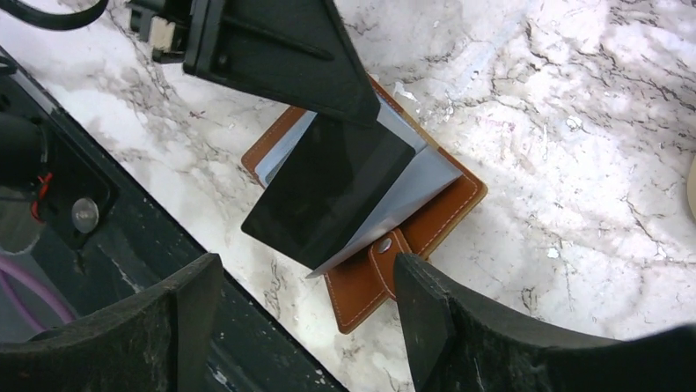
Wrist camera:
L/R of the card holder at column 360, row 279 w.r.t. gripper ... Right.
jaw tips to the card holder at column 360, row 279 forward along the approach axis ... 0.8 in.
